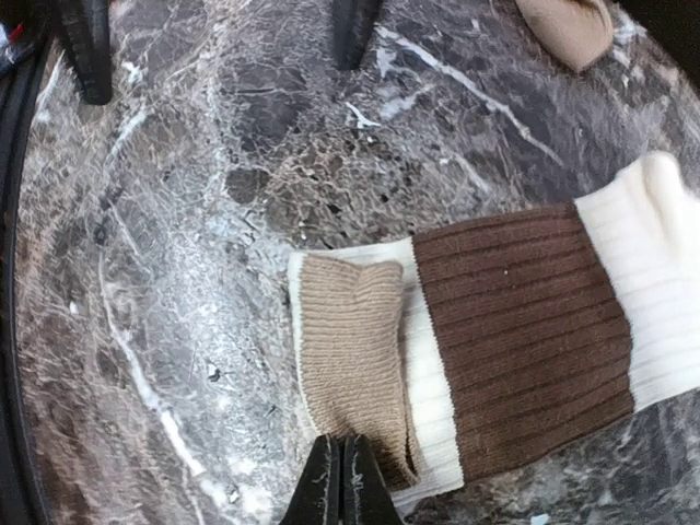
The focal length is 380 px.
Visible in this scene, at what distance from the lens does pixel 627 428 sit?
0.089 m

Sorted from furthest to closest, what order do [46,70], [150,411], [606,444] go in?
1. [46,70]
2. [150,411]
3. [606,444]

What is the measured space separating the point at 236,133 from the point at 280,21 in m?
0.079

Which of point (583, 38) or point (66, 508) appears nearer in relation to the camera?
point (66, 508)

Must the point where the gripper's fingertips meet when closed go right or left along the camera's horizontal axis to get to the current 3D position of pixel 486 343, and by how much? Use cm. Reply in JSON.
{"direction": "right", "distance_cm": 4.3}

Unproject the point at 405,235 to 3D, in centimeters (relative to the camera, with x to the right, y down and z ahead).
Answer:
(2.1, -0.9, 12.0)

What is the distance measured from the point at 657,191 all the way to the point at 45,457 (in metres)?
0.259

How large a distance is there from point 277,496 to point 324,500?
0.044m

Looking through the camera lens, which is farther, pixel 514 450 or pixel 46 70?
pixel 46 70

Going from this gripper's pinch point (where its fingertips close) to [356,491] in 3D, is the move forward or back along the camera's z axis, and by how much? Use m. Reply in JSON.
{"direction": "back", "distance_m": 0.027}

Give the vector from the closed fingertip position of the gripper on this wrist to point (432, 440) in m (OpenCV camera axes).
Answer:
(0.026, -0.002, 0.002)

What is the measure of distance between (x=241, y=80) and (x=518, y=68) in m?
0.127

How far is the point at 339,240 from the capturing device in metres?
0.122

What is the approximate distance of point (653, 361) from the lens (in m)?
0.092

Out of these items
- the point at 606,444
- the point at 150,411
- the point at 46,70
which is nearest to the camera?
the point at 606,444

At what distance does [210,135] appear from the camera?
14.5 cm

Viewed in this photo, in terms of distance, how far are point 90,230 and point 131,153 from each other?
0.130ft

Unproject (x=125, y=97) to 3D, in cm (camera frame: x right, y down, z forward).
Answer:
(-11.4, -8.8, 16.4)

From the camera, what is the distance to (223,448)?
0.104m

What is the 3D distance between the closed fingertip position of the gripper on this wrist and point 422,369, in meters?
0.033

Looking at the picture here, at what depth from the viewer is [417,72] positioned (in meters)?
0.143

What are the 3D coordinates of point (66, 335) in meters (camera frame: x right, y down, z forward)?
(-0.111, 0.029, 0.123)

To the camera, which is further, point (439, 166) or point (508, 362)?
point (439, 166)

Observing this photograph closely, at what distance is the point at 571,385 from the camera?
9.4 centimetres

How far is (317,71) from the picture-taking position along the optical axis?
15.0cm

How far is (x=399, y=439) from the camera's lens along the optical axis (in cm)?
9.4

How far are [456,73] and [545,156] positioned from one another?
52mm
